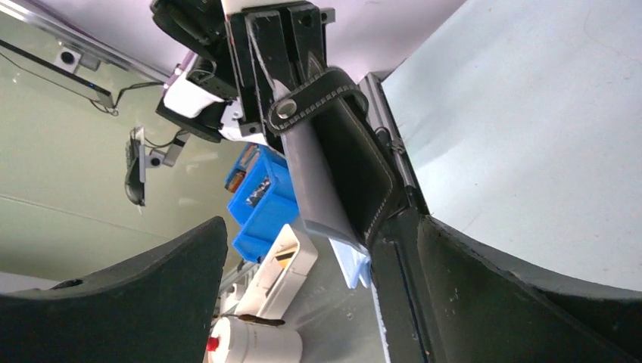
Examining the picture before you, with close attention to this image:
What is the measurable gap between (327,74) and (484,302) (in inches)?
4.39

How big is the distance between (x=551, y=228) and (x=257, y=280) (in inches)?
23.82

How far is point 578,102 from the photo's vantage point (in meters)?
0.409

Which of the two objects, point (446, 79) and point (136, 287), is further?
point (446, 79)

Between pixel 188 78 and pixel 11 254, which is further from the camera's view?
pixel 11 254

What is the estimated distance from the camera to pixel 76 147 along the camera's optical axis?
1262 mm

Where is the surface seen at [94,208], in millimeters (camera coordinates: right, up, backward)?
(-1050, -116, -1475)

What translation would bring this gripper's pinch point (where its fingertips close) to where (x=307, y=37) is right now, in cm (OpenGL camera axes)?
(-1.0, 11.6, -7.1)

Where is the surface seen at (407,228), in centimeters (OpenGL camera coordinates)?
(14.1, -7.6, -54.8)

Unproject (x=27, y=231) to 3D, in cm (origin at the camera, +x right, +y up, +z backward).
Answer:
(-135.8, -22.4, -147.8)

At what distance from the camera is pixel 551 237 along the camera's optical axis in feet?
1.240

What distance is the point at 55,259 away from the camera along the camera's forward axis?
1637mm

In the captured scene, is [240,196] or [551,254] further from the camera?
[240,196]

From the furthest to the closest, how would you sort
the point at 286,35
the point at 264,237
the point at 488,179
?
1. the point at 264,237
2. the point at 488,179
3. the point at 286,35

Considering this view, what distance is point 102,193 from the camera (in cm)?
142.7

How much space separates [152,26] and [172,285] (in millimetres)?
766

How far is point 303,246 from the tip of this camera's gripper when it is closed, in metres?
0.556

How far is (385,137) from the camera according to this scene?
2.151 feet

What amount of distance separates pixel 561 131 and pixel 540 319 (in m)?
0.443

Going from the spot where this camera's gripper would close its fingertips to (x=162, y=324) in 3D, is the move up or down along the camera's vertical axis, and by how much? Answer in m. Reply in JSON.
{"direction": "down", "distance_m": 0.022}

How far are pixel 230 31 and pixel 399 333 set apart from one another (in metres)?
0.459

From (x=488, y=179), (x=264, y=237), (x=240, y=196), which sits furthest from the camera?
(x=240, y=196)

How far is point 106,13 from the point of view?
2.173 feet

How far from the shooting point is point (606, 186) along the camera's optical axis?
0.354 m

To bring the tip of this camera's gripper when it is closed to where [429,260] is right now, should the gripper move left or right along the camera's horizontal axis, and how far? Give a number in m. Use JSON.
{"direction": "right", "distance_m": 0.043}

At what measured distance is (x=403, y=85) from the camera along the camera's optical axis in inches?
27.71

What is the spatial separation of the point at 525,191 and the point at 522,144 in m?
0.071
